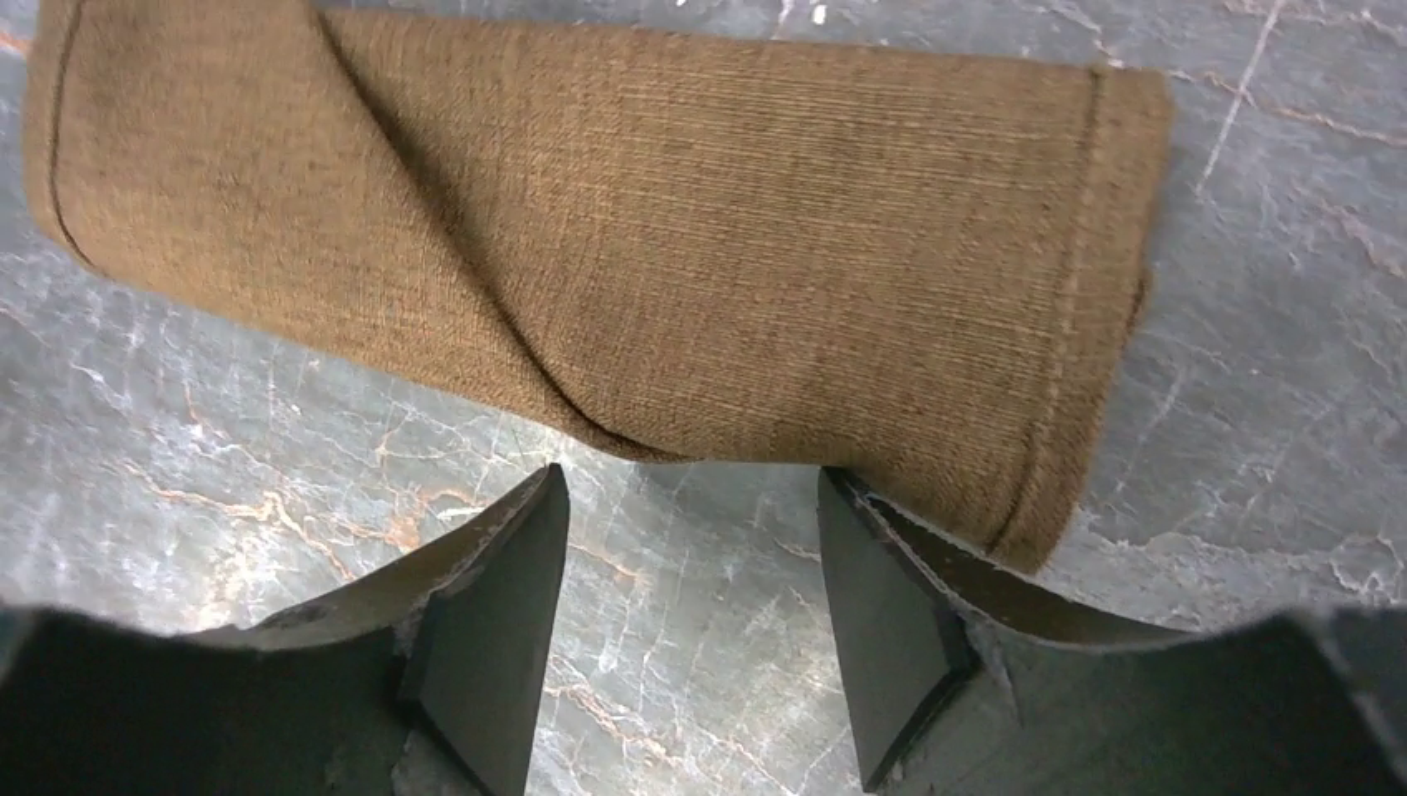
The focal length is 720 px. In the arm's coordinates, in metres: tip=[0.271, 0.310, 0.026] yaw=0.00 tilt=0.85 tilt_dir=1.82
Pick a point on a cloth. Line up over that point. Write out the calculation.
Cloth: pixel (725, 249)
Spot straight below the gripper: (715, 467)
Offset right in the image ≈ 0.009 m
Offset up in the image ≈ 0.047 m
Image right, in the arm's axes = (cos(yaw), sin(yaw)) = (cos(0.00), sin(0.00)) = (1.000, 0.000)
Image up, in the arm's axes = (-sin(yaw), cos(yaw)) = (0.000, 1.000)
Move = offset right × image right + offset up × image up = 0.009 × (1.000, 0.000) + 0.047 × (0.000, 1.000) = (0.009, 0.047) m
Target = tip + move = (0.271, 0.310) + (0.009, 0.047) = (0.280, 0.357) m
Distance to move = √(0.009² + 0.047²) = 0.048 m
Lined up to begin with (within 0.02 m)? 0.048 ≥ 0.02, so no
